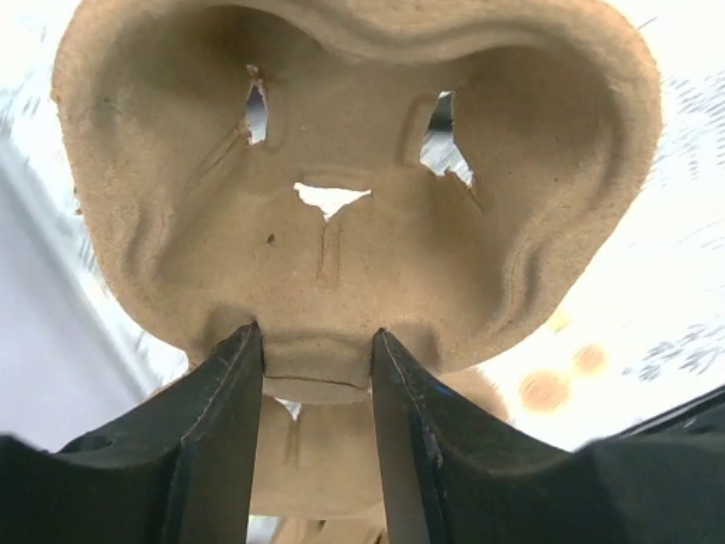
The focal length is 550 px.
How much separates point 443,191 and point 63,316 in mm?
385

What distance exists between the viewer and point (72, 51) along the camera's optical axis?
0.08 meters

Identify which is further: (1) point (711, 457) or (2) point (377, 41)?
(2) point (377, 41)

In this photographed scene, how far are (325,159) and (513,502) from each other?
0.381ft

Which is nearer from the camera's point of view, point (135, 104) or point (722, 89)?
point (135, 104)

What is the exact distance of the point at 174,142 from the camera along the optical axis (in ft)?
0.37

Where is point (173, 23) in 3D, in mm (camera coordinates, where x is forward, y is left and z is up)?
(90, 32, 42)

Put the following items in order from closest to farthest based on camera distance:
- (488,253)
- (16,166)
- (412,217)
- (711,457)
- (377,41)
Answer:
1. (711,457)
2. (377,41)
3. (488,253)
4. (412,217)
5. (16,166)

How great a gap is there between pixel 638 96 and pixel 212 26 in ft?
0.26

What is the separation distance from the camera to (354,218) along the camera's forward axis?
0.509 feet

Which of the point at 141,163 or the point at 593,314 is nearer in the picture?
the point at 141,163

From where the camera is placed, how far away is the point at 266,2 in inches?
3.31

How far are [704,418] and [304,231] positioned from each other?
0.40 m

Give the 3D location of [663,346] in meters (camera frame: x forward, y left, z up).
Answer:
(0.412, -0.218, -0.054)

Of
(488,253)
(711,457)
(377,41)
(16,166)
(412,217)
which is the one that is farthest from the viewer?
(16,166)

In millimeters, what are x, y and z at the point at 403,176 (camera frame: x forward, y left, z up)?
(151, -11, 26)

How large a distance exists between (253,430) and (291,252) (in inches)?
1.97

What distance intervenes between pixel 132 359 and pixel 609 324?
14.36 inches

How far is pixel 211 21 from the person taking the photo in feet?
0.34

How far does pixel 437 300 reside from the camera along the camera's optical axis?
0.15 metres

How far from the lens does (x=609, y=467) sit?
3.5cm

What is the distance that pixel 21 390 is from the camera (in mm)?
363

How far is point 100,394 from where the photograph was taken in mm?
432
